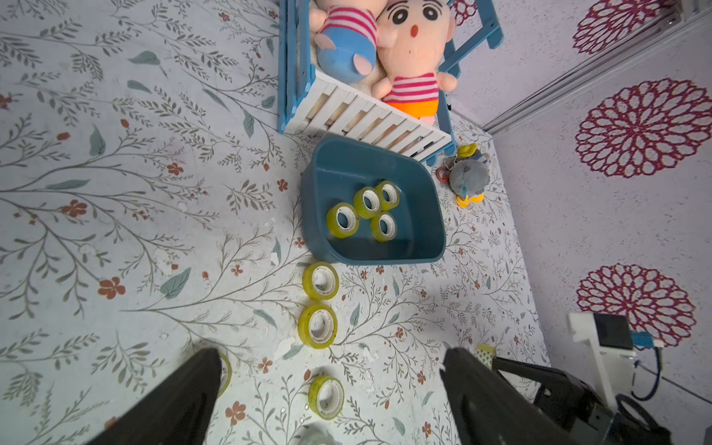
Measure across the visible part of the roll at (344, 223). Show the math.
Actual size ≈ 4.7 cm
Endpoints: (335, 206), (350, 235)
Apparent size = √((350 − 335)² + (235 − 206)²) = 33 px
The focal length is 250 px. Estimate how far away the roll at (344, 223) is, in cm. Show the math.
Distance = focal length × actual size ÷ apparent size = 250 × 4.7 ÷ 33 = 35.6 cm
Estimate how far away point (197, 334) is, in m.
0.255
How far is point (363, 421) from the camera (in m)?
0.328
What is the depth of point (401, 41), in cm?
37.5
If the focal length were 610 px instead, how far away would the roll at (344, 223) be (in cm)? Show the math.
Distance = focal length × actual size ÷ apparent size = 610 × 4.7 ÷ 33 = 86.9 cm
